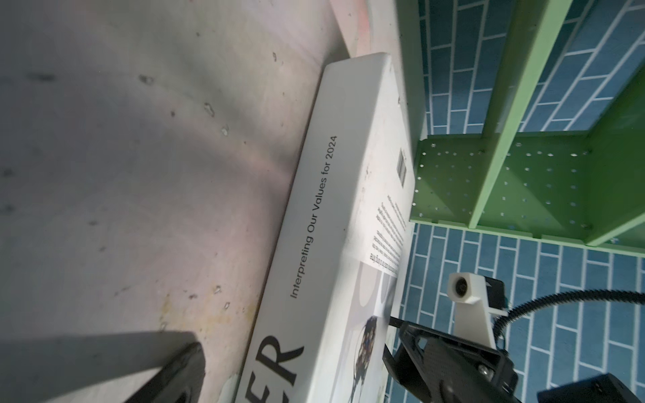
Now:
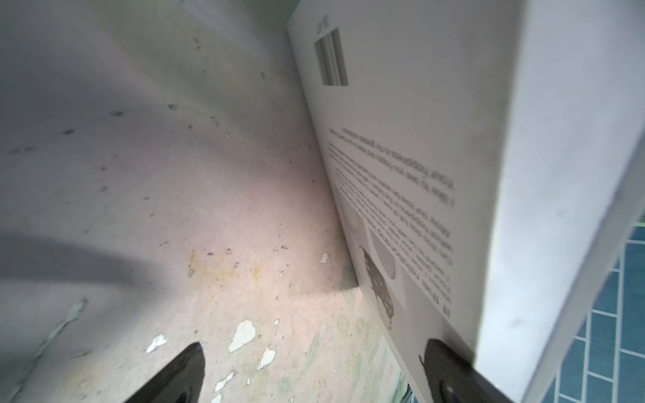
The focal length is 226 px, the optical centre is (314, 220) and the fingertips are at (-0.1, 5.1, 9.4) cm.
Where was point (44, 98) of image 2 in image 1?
out of view
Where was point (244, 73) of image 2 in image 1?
[252, 48]
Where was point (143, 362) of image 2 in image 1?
out of view
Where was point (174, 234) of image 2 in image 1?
[140, 275]
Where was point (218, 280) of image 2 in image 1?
[202, 330]
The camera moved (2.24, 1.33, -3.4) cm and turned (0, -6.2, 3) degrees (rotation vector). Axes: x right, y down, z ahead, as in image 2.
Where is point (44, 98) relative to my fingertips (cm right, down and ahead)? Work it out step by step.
In image 1: out of view, so can't triangulate
Depth by eye ≈ 7.9 cm
Right of the camera ≈ -9.4 cm
Down from the camera ≈ -4.0 cm
Offset = (right, down, depth) - fingertips = (-9.4, -4.0, 7.9) - (-0.1, 5.1, 9.4) = (-9.3, -9.1, -1.5) cm
Between the fingers? no
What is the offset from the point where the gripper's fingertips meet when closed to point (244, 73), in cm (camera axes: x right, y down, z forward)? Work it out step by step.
In image 1: (252, 48)
Lens distortion: small
Without the rotation = (252, 48) rotated by (0, 6.2, -3) degrees = (269, 55)
Parallax in x = 269 - 244 = 25 px
Pixels from centre = 269 - 314 = -45 px
Depth = (focal length × move right - pixels from centre × move ahead) / parallax = (226 × 2.24 - (-45) × (-3.4)) / 25 = (506.24 - 153) / 25 = 353.24 / 25 = 14.1 cm
Right of the camera ≈ -4.4 cm
Down from the camera ≈ -8.6 cm
Offset = (right, down, depth) - fingertips = (-4.4, -8.6, 14.1) - (-0.1, 5.1, 9.4) = (-4.3, -13.7, 4.7) cm
Between the fingers? no
